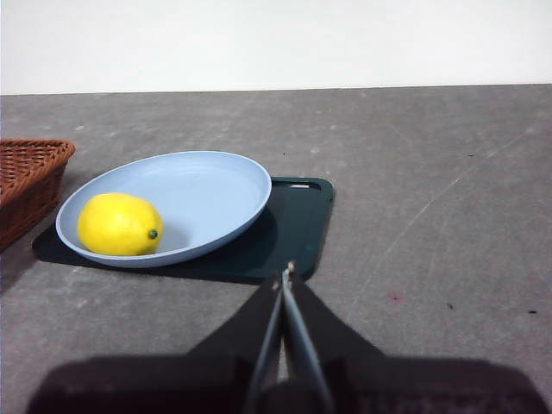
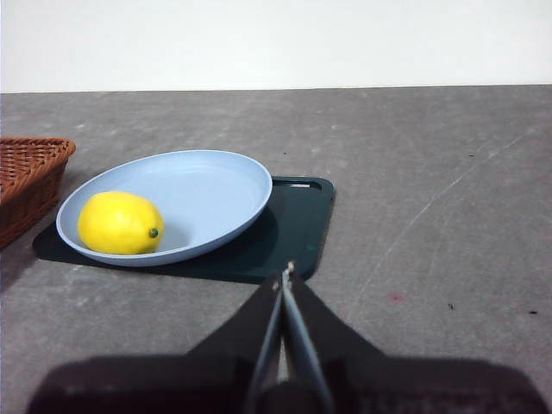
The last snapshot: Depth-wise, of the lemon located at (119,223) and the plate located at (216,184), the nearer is the lemon.
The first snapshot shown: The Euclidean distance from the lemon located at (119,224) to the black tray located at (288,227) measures 14.4 cm.
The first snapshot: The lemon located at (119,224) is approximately 6.6 cm in width.
